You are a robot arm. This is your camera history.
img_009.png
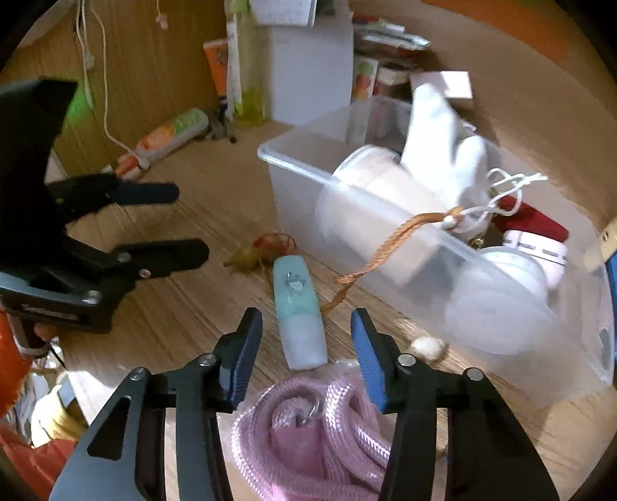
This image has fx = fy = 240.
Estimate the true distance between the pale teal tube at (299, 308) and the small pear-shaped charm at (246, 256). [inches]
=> 2 inches
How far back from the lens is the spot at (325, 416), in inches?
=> 3 inches
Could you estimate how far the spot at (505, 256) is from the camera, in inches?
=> 3 inches
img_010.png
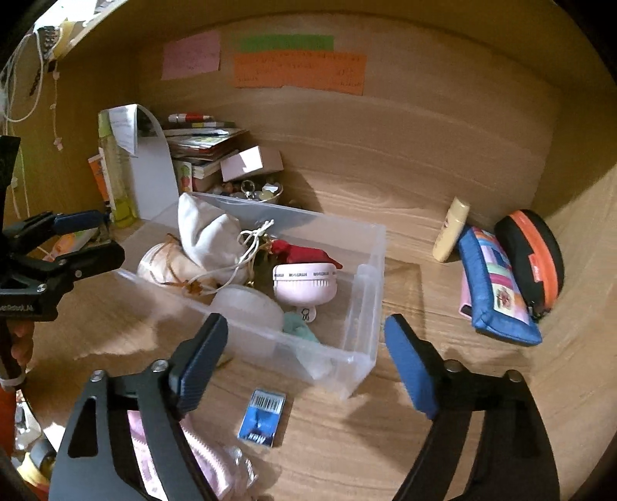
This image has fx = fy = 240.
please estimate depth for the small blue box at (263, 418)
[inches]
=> 6 inches
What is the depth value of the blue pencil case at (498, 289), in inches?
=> 8 inches
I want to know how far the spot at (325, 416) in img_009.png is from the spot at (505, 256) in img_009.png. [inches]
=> 4 inches
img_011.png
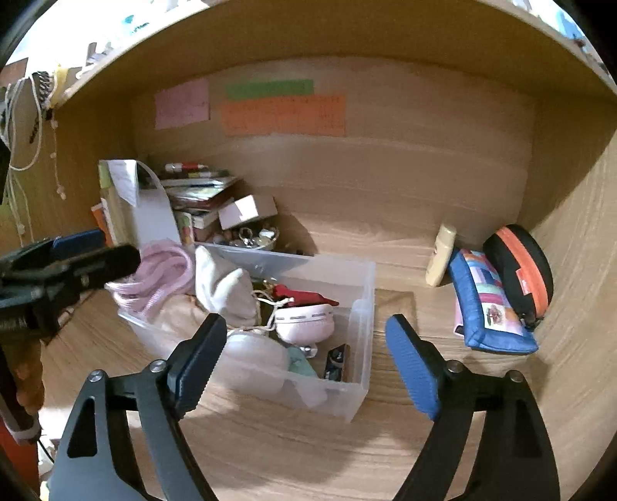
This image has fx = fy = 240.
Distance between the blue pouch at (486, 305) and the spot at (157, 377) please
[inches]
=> 12 inches
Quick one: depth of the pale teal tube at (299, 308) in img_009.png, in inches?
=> 5 inches
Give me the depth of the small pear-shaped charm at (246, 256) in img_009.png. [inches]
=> 6 inches
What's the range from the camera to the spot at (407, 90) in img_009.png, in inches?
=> 8 inches
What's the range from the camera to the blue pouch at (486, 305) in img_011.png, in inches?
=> 9 inches
